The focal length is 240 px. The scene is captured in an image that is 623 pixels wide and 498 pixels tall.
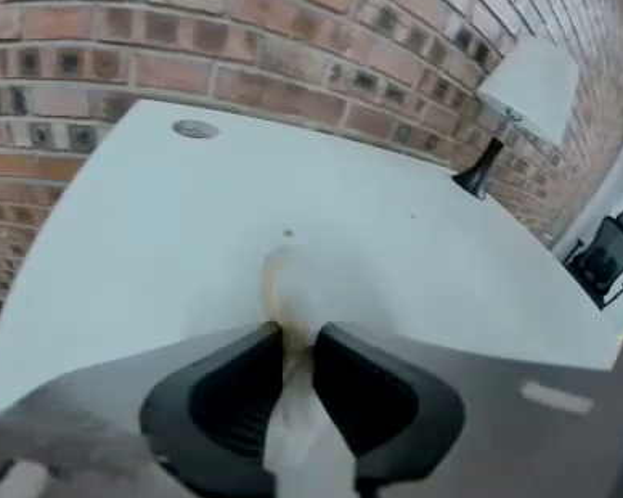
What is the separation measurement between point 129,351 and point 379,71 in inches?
19.46

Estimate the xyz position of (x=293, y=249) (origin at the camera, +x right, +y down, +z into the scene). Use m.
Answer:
(-0.014, 0.001, 0.181)

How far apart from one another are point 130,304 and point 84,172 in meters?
0.13

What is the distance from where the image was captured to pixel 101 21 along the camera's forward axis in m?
0.16

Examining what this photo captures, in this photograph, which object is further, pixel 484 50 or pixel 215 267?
pixel 484 50

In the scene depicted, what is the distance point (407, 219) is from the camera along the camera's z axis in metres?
0.28

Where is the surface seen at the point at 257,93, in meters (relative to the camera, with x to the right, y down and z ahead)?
(-0.083, -0.243, 0.325)

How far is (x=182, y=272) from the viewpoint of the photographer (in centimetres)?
13.3

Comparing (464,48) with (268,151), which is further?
(464,48)

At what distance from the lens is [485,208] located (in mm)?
470

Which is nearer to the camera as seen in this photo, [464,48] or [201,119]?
[201,119]

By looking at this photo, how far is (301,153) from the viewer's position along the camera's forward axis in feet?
1.01

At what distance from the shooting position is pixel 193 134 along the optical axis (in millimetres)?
244

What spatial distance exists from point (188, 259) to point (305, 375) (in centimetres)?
9.4

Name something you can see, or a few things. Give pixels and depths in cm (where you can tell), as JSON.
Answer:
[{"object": "white table", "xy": [154, 225], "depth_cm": 14.4}, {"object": "white tissue", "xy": [286, 281]}]

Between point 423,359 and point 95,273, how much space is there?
15.8cm

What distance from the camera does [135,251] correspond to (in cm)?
12.6

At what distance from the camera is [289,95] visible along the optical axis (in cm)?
34.4
